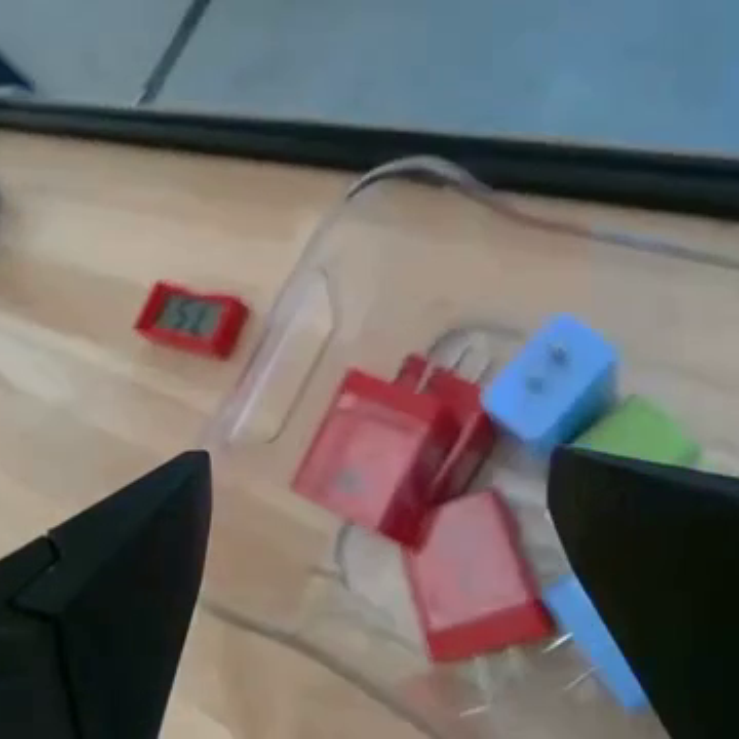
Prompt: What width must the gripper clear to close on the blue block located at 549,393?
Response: 47 millimetres wide.

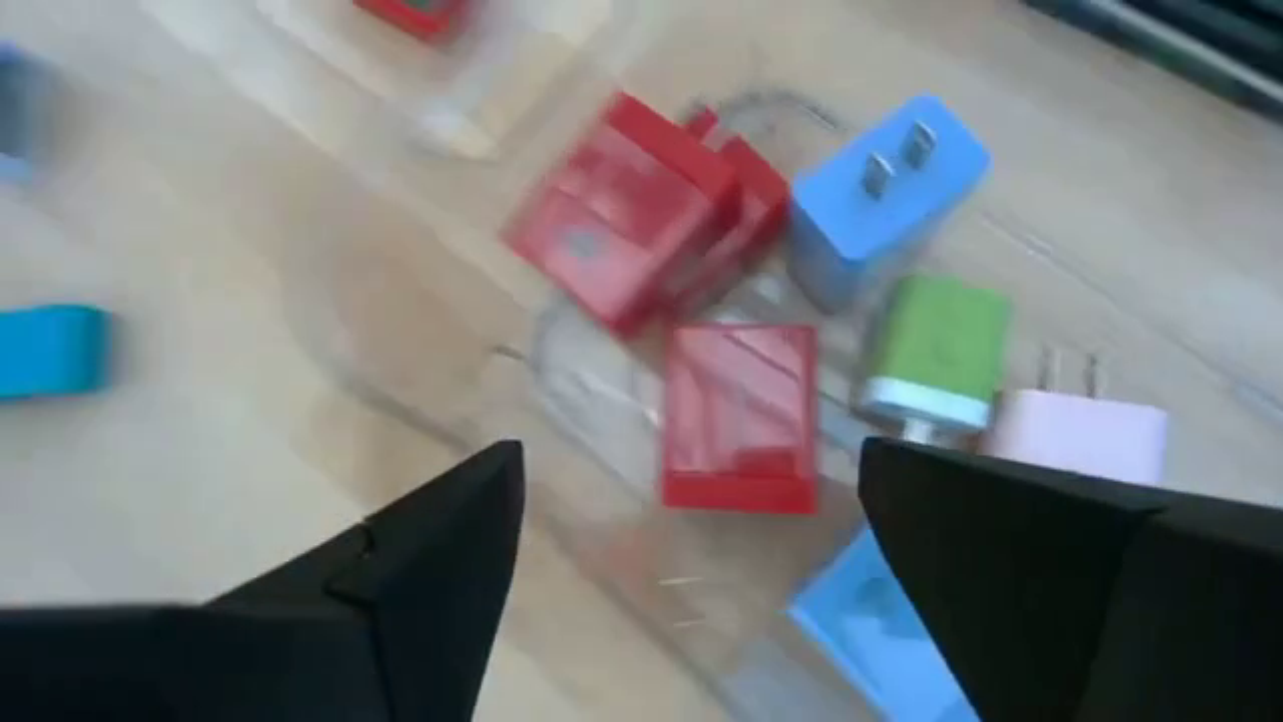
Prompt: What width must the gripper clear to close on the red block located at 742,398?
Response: 43 millimetres wide.

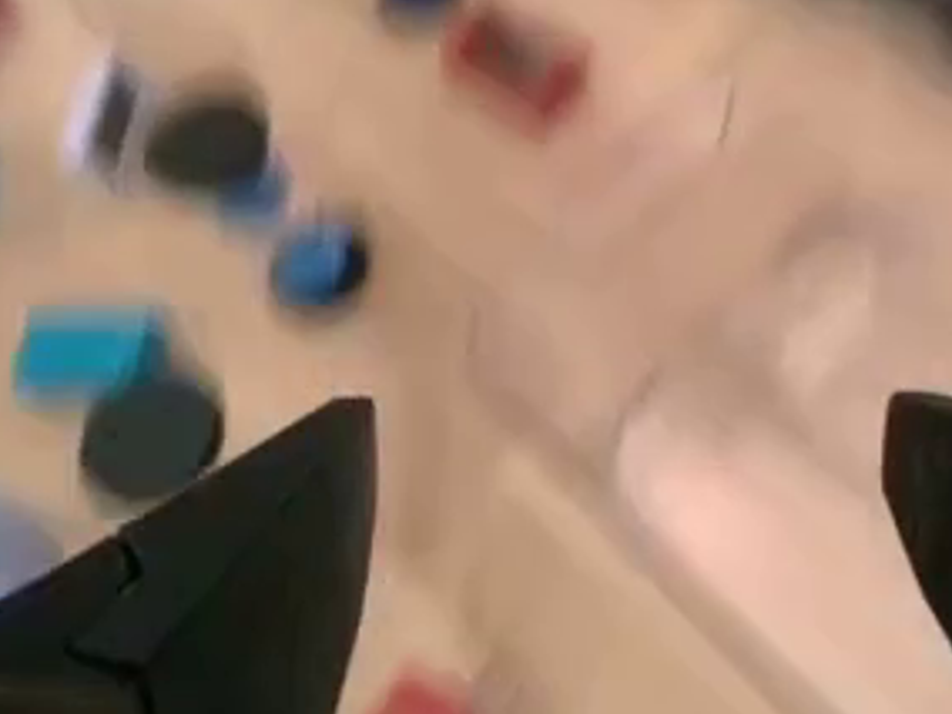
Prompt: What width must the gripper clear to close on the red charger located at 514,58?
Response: 41 millimetres wide.

